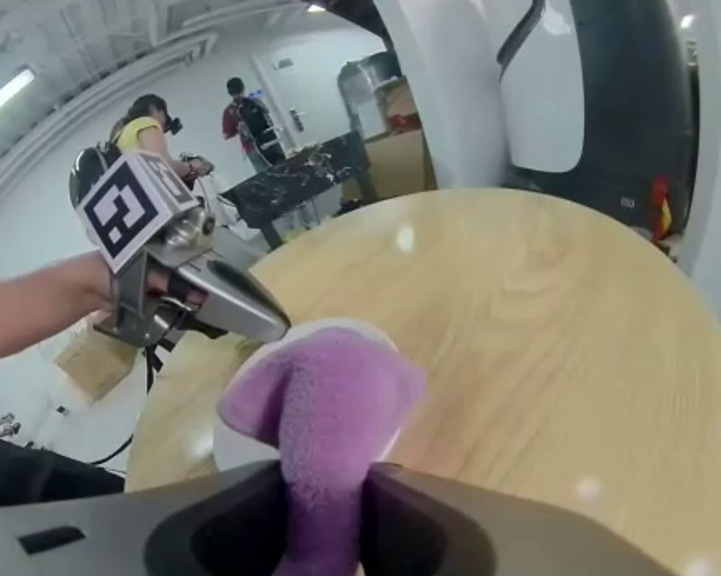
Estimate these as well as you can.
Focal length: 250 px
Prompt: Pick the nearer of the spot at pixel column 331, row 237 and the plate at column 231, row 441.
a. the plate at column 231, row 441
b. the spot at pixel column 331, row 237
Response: a. the plate at column 231, row 441

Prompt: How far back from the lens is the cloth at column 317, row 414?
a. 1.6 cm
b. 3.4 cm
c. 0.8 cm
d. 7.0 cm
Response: d. 7.0 cm

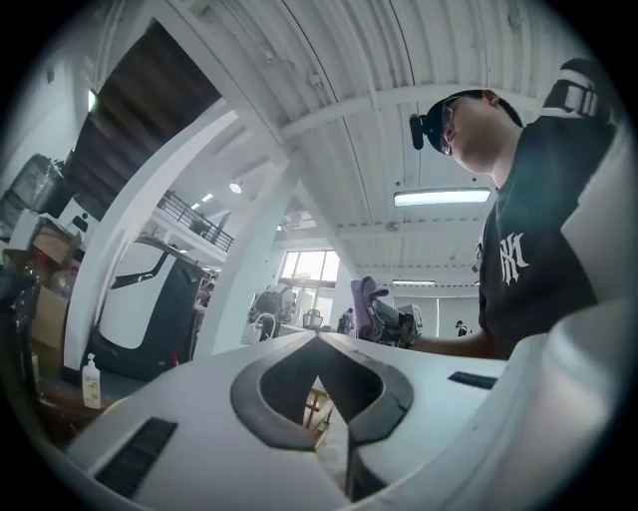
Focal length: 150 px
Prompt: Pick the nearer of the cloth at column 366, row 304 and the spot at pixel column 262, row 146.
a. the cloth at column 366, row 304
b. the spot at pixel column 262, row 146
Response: a. the cloth at column 366, row 304

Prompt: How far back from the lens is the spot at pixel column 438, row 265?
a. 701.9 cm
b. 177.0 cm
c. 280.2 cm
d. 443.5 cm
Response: c. 280.2 cm

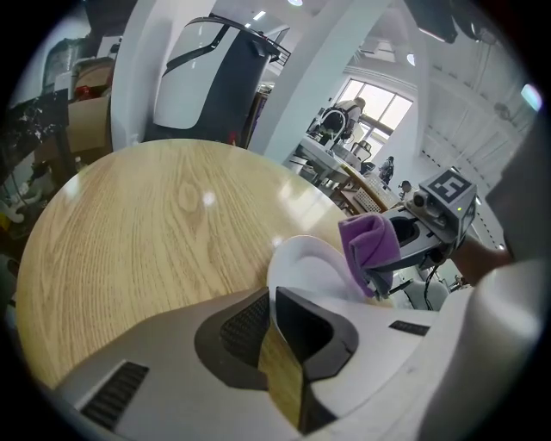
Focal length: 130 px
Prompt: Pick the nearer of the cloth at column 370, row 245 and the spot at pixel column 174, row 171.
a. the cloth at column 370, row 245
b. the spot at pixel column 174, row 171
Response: a. the cloth at column 370, row 245

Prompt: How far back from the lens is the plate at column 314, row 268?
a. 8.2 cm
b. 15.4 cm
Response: b. 15.4 cm

